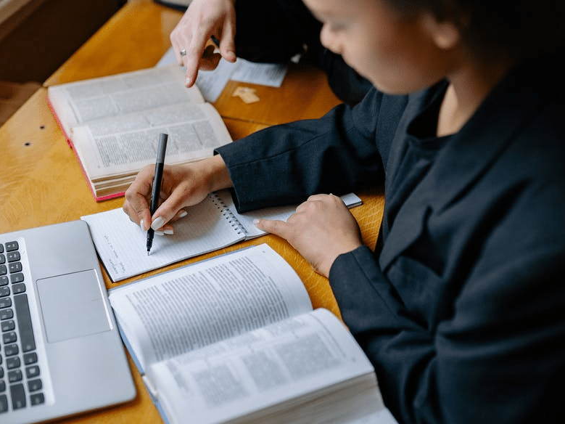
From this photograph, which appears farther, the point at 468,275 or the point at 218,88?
the point at 218,88

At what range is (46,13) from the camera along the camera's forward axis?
1.98 metres

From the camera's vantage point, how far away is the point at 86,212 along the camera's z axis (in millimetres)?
986

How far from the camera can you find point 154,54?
1.43 m

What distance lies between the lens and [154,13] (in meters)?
1.58

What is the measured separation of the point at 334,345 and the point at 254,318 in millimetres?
112

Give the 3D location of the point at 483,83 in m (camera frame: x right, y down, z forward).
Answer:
(0.19, -0.12, 0.65)

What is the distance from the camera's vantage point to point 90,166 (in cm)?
103

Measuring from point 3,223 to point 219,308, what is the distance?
382mm

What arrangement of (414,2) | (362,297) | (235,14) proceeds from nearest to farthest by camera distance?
(414,2), (362,297), (235,14)

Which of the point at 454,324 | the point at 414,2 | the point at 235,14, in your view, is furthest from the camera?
the point at 235,14

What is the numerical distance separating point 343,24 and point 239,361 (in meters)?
0.36

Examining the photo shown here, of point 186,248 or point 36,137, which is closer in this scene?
point 186,248

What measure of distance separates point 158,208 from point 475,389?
494 mm

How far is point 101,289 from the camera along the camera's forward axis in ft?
2.75

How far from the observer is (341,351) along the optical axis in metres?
0.72

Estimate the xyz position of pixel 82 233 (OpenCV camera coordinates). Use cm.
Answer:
(-28, 3, 92)

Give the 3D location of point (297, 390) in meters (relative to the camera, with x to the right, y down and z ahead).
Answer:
(0.02, 0.18, 0.67)

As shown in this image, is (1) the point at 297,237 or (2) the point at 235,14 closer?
(1) the point at 297,237

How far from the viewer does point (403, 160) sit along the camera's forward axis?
80cm

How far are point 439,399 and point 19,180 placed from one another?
0.73 meters

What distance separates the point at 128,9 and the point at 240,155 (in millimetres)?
760

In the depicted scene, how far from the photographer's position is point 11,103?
152 centimetres
